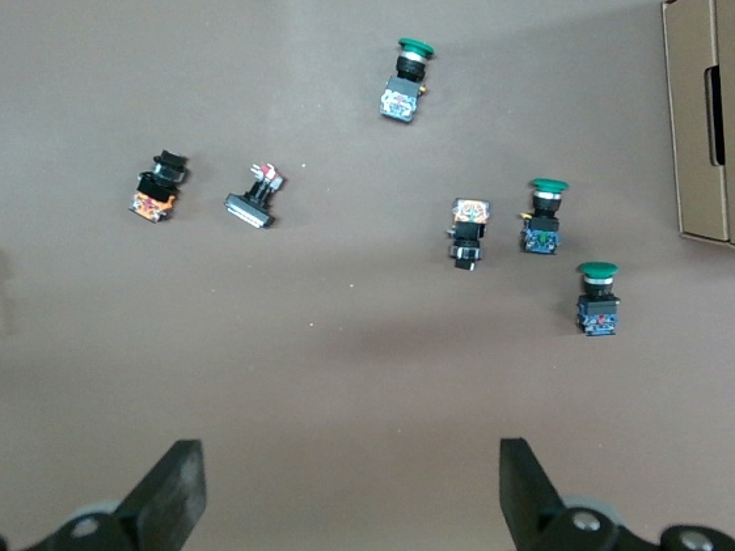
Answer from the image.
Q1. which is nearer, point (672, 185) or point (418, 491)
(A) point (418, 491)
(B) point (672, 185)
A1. B

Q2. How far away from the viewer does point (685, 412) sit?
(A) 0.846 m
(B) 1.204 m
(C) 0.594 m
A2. C

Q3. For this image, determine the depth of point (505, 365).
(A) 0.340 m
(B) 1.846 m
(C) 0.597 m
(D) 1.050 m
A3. C

